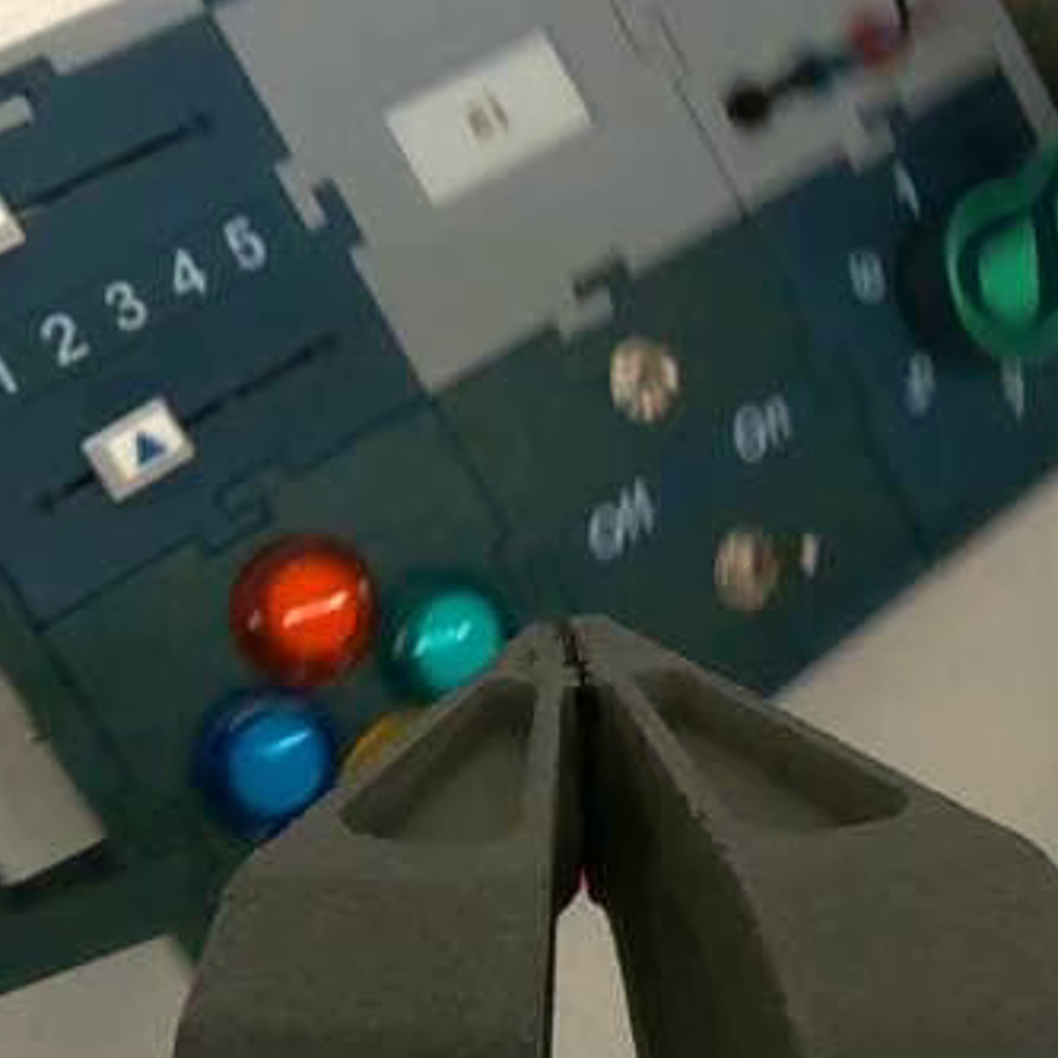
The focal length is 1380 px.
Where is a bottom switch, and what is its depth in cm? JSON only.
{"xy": [745, 570], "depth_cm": 34.2}
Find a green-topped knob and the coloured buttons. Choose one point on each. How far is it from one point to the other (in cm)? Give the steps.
Green-topped knob: at (1011, 268), depth ≈ 36.2 cm
Coloured buttons: at (303, 611), depth ≈ 29.1 cm
Offset across the image ≈ 19.5 cm
Depth offset = 36.2 − 29.1 = 7.1 cm
Distance = √(offset across the image² + depth offset²) = √(19.5² + 7.1²) = 20.8 cm
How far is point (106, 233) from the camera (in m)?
0.29
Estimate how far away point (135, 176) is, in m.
0.30
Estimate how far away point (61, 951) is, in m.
0.29
